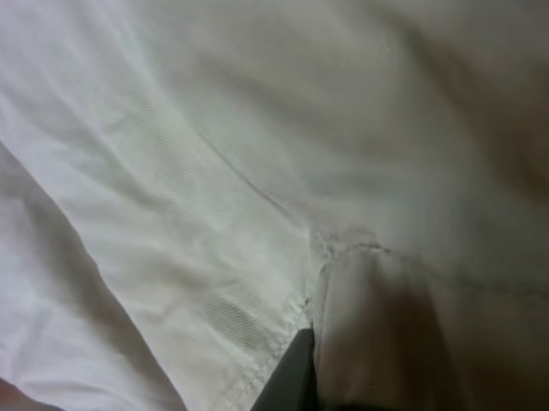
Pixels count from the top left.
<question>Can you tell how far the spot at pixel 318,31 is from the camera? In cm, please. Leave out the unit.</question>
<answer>6.7</answer>
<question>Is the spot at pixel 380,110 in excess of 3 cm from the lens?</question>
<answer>Yes.</answer>
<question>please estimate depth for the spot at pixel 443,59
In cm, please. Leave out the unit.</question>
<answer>5.8</answer>
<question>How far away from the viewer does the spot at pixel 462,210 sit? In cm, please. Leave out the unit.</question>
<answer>6.6</answer>
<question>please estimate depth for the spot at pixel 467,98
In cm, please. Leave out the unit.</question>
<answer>5.9</answer>
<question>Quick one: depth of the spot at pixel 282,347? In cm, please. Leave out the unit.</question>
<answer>10.2</answer>
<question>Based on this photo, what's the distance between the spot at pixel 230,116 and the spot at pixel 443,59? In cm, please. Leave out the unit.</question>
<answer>4.2</answer>
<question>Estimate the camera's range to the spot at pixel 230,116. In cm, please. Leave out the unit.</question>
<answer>8.5</answer>
